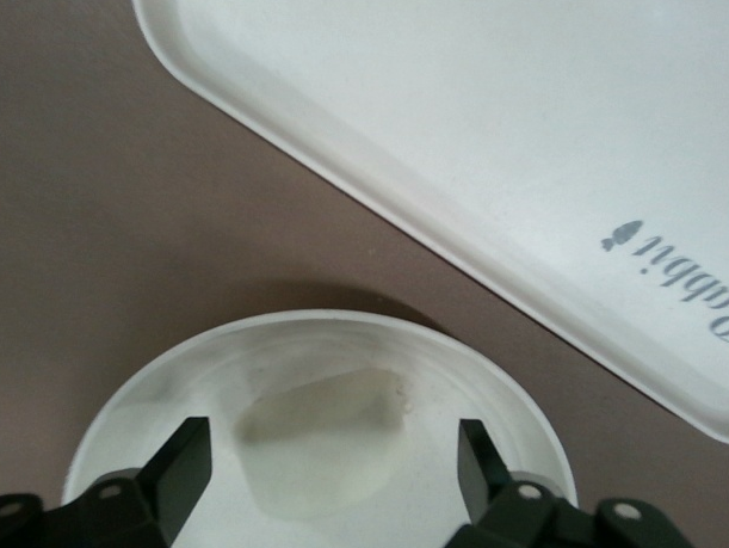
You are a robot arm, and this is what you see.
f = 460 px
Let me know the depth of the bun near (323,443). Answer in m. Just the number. 0.19
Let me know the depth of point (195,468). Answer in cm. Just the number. 14
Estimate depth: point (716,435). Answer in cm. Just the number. 19
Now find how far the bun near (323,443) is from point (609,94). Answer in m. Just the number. 0.17
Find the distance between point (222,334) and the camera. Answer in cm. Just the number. 16
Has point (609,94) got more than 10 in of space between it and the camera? Nope.
